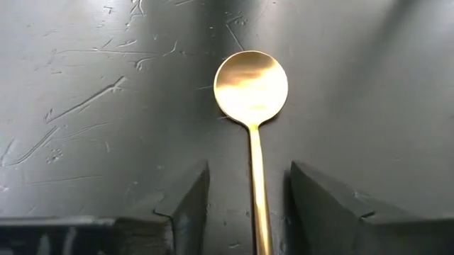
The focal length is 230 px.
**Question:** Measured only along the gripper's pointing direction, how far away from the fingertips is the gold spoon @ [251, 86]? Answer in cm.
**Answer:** 2.8 cm

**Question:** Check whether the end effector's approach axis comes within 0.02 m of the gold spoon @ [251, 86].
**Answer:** no

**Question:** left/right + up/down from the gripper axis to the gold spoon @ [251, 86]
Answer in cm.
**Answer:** right 0.2 cm and up 3.5 cm

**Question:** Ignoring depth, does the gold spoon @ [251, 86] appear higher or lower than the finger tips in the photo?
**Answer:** higher

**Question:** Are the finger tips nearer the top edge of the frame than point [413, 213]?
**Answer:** yes

